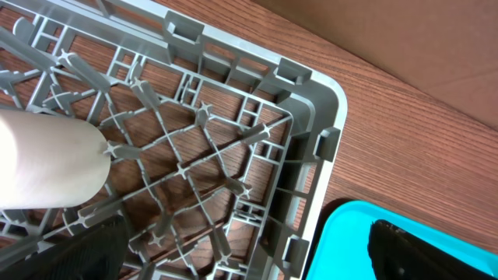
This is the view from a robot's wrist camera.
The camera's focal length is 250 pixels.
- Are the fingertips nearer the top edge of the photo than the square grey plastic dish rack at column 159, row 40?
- No.
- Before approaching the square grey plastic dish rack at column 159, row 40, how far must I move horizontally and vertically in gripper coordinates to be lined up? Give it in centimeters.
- Aligning the claw with the square grey plastic dish rack at column 159, row 40 in the gripper frame takes 8.0cm left and 5.4cm up.
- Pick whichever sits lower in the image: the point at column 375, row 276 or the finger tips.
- The point at column 375, row 276 is lower in the image.
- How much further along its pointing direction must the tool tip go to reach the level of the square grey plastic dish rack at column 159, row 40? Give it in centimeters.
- 17.0cm along the approach axis.
